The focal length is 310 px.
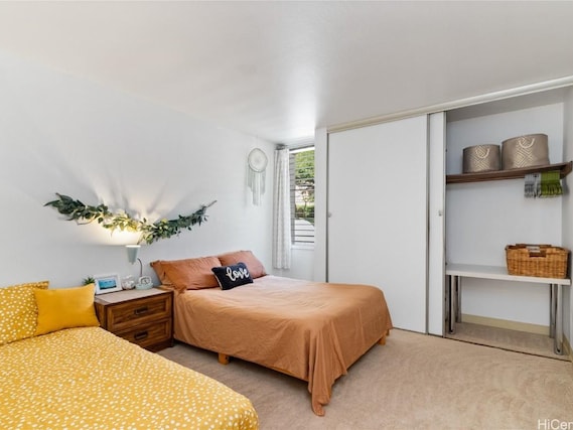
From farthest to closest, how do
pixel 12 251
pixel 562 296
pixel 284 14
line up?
pixel 562 296, pixel 12 251, pixel 284 14

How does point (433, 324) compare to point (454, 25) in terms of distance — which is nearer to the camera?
point (454, 25)

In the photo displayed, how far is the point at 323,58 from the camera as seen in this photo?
96.0 inches

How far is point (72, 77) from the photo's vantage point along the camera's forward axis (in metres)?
2.87

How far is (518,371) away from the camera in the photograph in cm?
254

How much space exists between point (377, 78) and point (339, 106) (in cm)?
74

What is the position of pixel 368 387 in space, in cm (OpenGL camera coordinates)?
(63, -132, -236)

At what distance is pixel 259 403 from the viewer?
219 centimetres

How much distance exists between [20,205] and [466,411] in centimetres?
367

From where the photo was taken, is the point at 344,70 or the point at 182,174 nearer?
the point at 344,70

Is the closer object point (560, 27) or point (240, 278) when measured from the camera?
point (560, 27)

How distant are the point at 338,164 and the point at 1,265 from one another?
3516mm

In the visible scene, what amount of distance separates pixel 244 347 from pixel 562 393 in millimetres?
2414

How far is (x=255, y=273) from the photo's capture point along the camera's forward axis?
4066 mm

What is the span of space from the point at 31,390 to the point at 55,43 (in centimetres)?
232

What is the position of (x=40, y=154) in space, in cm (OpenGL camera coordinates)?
(-207, 51, -270)

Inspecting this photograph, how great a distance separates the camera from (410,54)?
7.74 ft

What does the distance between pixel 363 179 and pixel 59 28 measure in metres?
3.19

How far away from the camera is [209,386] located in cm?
150

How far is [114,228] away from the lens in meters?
3.13

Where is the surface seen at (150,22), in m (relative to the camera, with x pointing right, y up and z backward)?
(-0.88, 1.25, -2.05)

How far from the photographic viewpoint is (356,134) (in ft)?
13.1

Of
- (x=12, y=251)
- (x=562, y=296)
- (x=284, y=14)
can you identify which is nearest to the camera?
(x=284, y=14)
